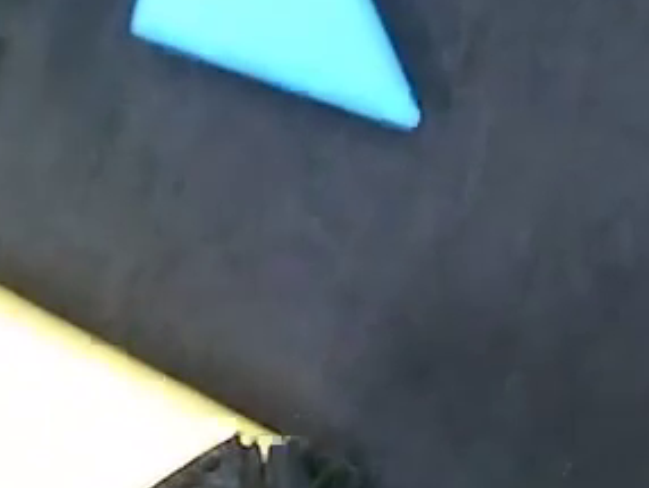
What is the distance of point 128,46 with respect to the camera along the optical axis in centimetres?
12.9

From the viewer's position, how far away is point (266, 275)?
137mm

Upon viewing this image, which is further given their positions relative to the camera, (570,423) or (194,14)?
(570,423)

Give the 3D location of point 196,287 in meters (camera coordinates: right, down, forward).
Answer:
(-0.017, 0.006, 0.137)

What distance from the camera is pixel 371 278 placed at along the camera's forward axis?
0.138 meters

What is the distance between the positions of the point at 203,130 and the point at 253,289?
2.2cm

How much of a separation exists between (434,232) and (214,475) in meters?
0.044

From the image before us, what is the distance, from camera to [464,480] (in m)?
0.146

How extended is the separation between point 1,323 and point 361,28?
60 mm

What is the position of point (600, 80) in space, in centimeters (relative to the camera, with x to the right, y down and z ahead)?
(3.5, -2.1, 13.4)

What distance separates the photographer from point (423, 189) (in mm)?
136

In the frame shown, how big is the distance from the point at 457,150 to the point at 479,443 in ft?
0.138

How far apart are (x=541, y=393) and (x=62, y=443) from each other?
67 millimetres

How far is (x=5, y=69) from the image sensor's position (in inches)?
5.09

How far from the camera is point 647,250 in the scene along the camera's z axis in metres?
0.140

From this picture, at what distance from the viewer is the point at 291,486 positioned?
0.120 meters

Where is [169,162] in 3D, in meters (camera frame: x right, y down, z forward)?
(-0.020, -0.010, 0.133)

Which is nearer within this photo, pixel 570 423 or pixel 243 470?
pixel 243 470

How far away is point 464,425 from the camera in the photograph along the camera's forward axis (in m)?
0.144
